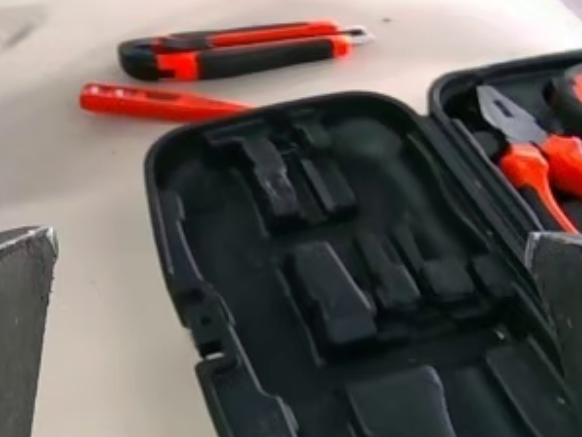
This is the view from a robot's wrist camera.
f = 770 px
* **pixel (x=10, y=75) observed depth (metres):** 0.455
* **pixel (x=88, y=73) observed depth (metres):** 0.460
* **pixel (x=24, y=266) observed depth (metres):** 0.088
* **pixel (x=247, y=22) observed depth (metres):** 0.504
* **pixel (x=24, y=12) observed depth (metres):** 0.507
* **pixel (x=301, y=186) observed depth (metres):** 0.372
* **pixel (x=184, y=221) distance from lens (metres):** 0.351
